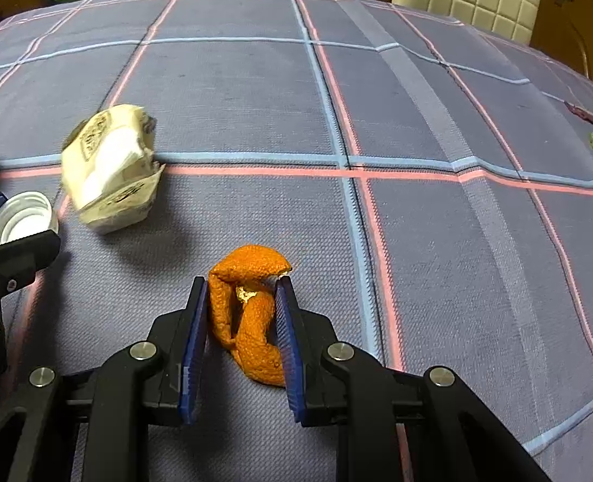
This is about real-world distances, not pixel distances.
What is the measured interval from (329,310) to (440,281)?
0.194ft

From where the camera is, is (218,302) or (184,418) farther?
(218,302)

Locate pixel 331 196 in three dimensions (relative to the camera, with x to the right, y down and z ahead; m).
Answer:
(0.018, -0.022, 0.171)

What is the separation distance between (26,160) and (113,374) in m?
0.176

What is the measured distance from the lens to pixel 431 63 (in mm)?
287

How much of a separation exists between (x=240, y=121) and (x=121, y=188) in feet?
0.328

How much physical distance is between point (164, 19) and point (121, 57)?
9.2cm

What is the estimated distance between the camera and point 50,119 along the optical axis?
17.7 centimetres

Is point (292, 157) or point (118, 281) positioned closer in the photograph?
point (118, 281)

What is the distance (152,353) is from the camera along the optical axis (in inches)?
2.88

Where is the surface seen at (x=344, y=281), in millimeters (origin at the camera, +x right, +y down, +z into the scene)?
(21, 18, 146)

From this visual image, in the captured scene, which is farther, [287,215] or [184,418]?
[287,215]

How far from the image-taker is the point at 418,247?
6.35 inches

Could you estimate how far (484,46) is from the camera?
0.360m

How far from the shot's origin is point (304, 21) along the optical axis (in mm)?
301

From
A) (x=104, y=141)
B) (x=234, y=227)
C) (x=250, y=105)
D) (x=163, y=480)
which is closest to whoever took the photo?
(x=163, y=480)

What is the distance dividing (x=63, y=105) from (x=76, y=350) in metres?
0.184

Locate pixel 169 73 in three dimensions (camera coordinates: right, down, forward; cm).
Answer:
(-9.4, -12.7, 21.8)

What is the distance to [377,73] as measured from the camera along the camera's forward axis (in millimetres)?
253

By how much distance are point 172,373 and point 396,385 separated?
0.178ft

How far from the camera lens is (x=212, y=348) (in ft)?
0.397

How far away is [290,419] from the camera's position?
112 millimetres

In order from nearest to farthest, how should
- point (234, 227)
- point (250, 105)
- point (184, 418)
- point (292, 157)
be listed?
point (184, 418)
point (234, 227)
point (292, 157)
point (250, 105)
